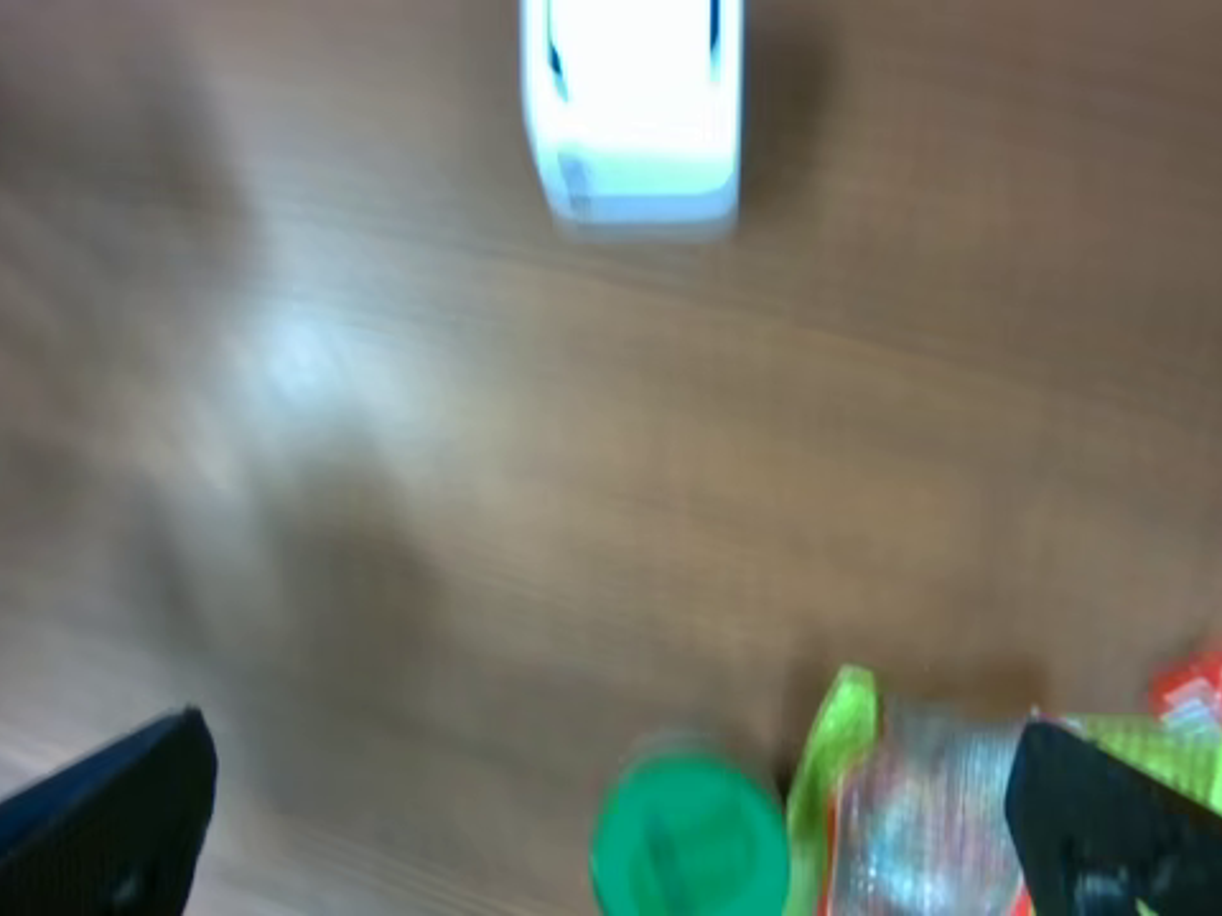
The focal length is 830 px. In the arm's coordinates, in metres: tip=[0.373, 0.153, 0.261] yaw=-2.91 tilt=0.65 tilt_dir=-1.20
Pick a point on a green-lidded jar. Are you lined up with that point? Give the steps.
Green-lidded jar: at (688, 848)
Spot straight below the gripper: (677, 667)
Offset right in the picture ≈ 0.006 m
Offset up in the picture ≈ -0.054 m
Picture right, in the arm's axes = (cos(yaw), sin(yaw)) = (cos(-2.91), sin(-2.91)) = (-0.973, -0.230)
Picture up, in the arm's axes = (-sin(yaw), cos(yaw)) = (0.230, -0.973)
Move = offset right × picture right + offset up × picture up = 0.006 × (-0.973, -0.230) + (-0.054) × (0.230, -0.973) = (-0.018, 0.051) m
Target = tip + move = (0.373, 0.153) + (-0.018, 0.051) = (0.355, 0.204) m
Length of the move = √((-0.018)² + 0.051²) = 0.054 m
Lined up (within 0.02 m)? 0.054 ≥ 0.02, so no
